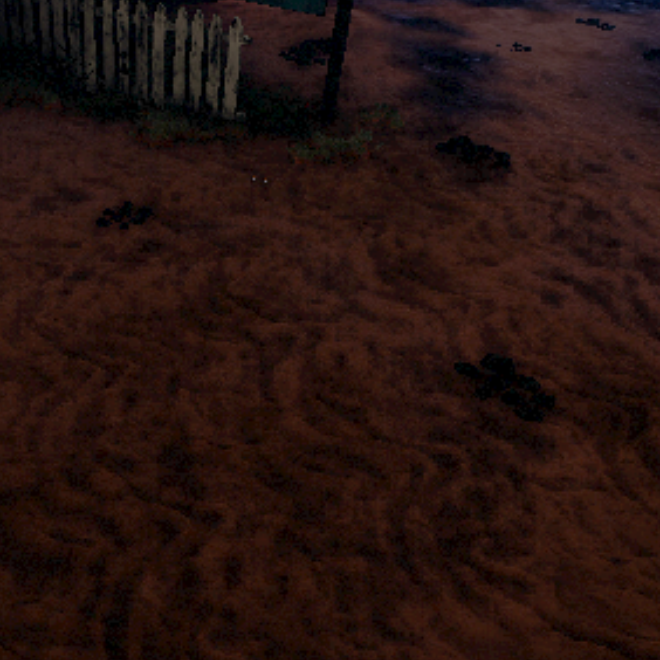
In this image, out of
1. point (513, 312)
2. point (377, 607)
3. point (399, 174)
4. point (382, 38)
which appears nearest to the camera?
point (377, 607)

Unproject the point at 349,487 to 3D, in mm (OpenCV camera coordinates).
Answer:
(98, 806, 3801)

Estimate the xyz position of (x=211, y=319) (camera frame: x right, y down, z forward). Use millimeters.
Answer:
(-810, -58, 5133)

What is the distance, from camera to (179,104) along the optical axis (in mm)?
8993

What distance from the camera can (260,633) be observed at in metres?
2.93

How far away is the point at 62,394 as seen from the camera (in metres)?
4.15

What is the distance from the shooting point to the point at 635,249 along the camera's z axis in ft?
23.4

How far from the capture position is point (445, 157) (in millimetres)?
8755

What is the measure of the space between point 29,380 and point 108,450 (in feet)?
2.71

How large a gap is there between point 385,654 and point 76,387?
2372mm

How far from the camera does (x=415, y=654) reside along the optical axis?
9.73ft

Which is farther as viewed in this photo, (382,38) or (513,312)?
(382,38)

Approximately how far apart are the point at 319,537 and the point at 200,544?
57cm

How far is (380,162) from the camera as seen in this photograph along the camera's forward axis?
838cm

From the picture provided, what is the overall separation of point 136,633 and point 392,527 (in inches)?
54.0

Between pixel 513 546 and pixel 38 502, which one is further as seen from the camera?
pixel 513 546

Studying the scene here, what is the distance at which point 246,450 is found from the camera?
3.95m

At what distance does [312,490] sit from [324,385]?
971mm

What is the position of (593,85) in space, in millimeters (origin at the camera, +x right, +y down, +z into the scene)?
(3508, -3218, 12320)

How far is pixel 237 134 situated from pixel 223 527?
593 cm

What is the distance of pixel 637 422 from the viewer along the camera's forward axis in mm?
4788

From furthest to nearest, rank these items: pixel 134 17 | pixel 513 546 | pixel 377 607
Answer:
pixel 134 17, pixel 513 546, pixel 377 607

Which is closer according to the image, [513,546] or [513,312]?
[513,546]
